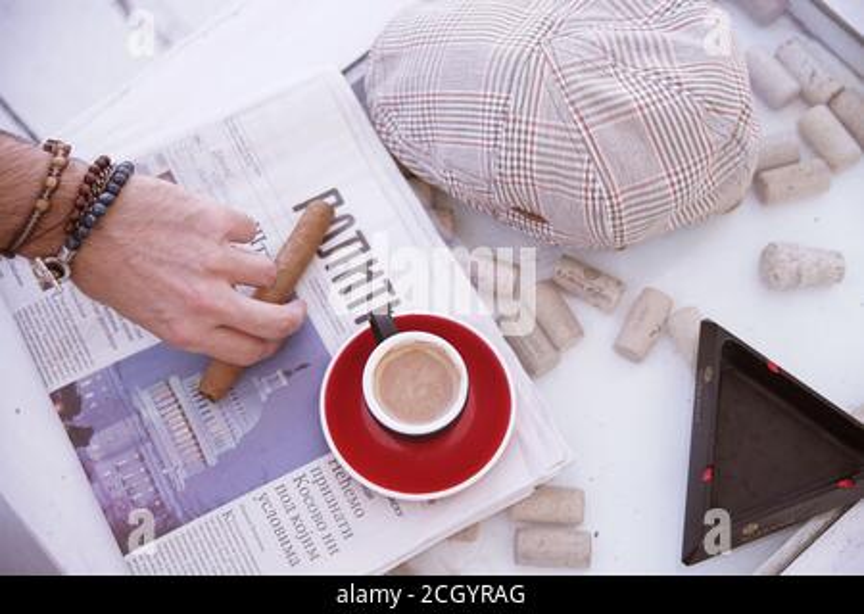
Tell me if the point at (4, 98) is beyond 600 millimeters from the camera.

Yes

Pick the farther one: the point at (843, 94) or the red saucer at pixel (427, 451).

The point at (843, 94)

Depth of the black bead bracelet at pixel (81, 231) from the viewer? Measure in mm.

758 millimeters

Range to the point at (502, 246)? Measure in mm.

866 millimeters

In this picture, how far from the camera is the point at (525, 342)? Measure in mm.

826 millimeters

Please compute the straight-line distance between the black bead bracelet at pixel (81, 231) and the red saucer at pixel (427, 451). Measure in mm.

255 millimeters

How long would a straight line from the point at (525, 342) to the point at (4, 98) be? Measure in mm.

440 millimeters

